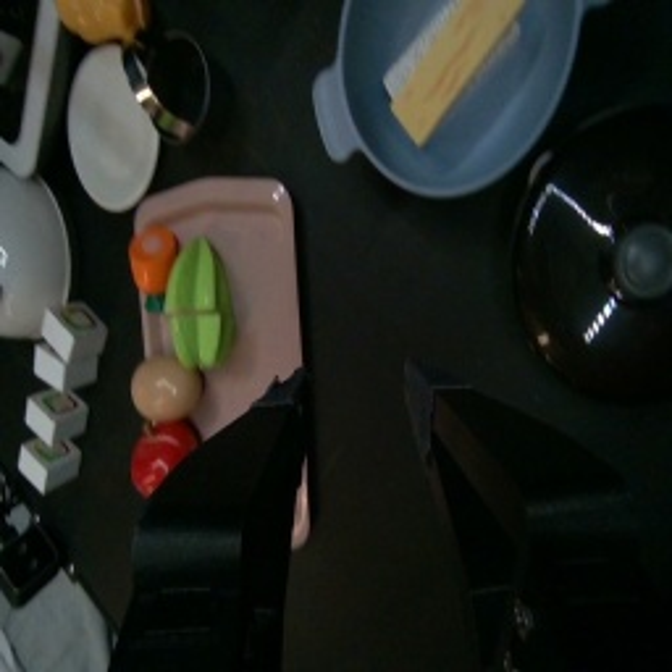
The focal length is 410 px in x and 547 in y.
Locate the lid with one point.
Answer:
[607,258]

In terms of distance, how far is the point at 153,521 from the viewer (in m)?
0.07

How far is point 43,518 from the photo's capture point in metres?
0.48

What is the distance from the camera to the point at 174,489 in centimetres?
7.8

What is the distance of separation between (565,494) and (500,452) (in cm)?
1.4

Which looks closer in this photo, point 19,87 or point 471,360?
point 471,360

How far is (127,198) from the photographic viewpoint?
0.37 m

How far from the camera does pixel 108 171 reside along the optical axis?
37.5 cm

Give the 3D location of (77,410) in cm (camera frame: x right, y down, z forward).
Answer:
(-26.2, 5.6, 41.5)

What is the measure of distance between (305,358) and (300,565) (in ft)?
0.44

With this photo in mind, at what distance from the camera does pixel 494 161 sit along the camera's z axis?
0.23 m

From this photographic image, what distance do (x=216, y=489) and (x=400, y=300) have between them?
22.7cm

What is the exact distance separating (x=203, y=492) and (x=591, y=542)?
69 mm

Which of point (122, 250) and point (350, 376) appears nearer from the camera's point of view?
point (350, 376)

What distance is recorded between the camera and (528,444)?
0.09 m

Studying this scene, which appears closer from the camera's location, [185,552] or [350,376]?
[185,552]

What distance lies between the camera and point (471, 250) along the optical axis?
27.0cm

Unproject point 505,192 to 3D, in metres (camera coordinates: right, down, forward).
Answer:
(0.107, -0.068, 0.258)
